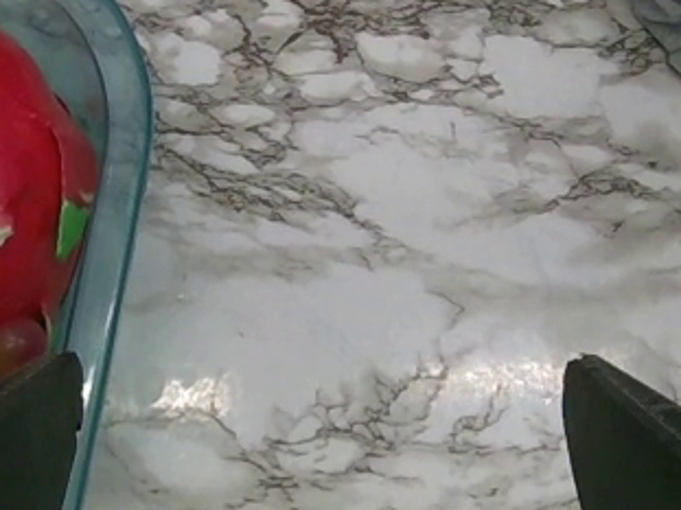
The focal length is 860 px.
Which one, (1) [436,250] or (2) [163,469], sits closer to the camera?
(2) [163,469]

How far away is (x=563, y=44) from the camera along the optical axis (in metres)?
0.40

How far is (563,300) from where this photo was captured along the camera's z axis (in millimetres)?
367

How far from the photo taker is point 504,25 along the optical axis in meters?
0.40

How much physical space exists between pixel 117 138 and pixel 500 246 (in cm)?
17.4

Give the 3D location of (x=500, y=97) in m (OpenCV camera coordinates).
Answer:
(0.072, -0.071, 0.388)

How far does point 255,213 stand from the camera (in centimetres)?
35.7

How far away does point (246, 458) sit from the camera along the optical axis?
33.1 cm

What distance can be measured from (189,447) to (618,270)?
0.648 feet

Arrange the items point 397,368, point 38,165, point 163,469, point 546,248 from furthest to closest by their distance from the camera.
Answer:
point 546,248
point 397,368
point 163,469
point 38,165

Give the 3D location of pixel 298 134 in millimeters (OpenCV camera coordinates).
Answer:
(-18, -51, 369)

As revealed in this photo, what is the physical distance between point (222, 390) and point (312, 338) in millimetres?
41

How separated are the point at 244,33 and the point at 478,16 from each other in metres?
0.11

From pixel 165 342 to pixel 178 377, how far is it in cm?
1.5

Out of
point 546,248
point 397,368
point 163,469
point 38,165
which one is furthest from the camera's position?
point 546,248

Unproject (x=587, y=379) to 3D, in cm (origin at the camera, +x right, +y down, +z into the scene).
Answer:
(4.0, 2.0, 13.7)

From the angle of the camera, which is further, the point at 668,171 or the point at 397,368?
the point at 668,171

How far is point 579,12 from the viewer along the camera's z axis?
0.41 m

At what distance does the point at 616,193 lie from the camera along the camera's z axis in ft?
1.26

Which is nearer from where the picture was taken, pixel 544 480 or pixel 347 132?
pixel 544 480

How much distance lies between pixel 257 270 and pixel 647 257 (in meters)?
0.17

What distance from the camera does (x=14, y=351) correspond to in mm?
258

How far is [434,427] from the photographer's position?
345 mm
